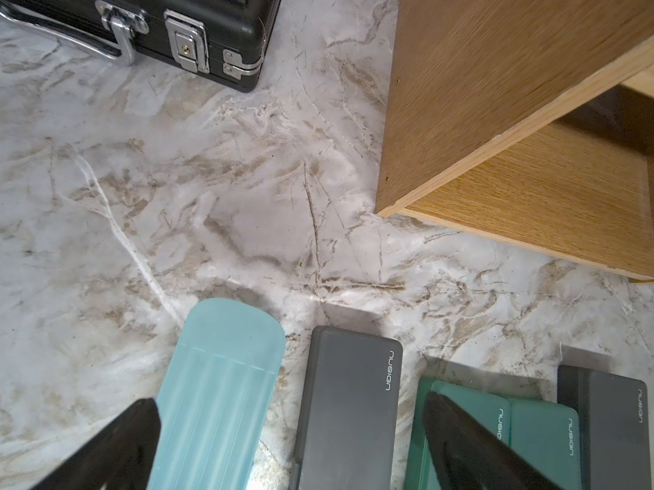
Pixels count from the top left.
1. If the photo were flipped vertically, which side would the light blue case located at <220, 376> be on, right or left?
left
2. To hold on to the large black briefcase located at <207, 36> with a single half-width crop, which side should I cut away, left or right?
right
